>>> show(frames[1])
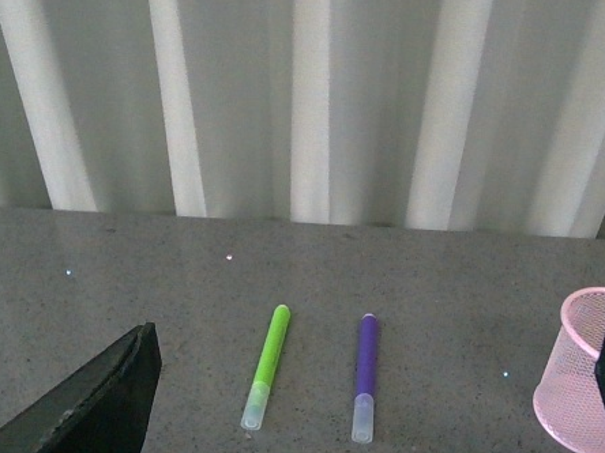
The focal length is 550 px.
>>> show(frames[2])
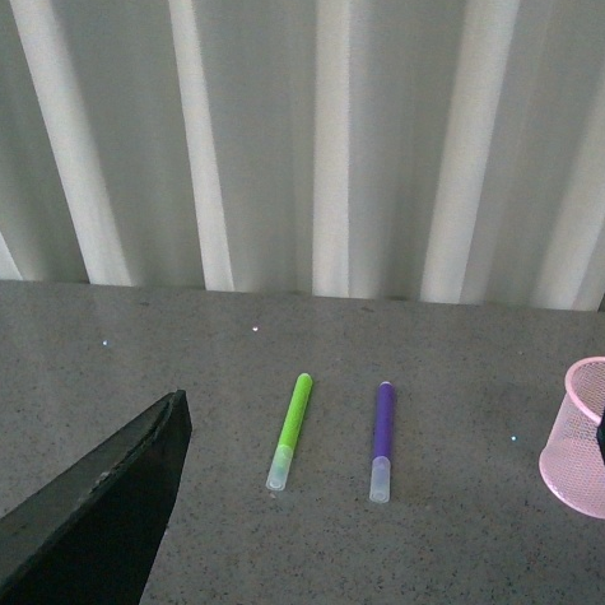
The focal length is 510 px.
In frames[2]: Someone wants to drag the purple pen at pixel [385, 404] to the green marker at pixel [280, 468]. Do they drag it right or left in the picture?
left
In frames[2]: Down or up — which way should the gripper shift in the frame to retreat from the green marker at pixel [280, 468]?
up
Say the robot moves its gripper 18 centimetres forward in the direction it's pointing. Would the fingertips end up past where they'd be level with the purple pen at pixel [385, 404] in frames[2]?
No.
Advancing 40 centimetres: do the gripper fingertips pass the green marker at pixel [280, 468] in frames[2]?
Yes.
